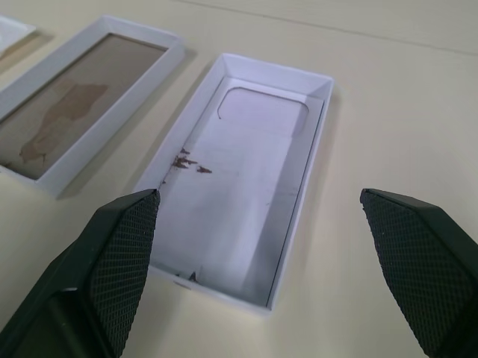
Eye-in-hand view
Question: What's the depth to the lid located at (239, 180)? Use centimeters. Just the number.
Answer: 20.1

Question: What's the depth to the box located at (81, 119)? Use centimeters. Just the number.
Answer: 22.7

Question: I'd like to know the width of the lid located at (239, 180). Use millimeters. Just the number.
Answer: 101

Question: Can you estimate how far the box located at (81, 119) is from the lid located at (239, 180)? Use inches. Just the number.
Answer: 5.2

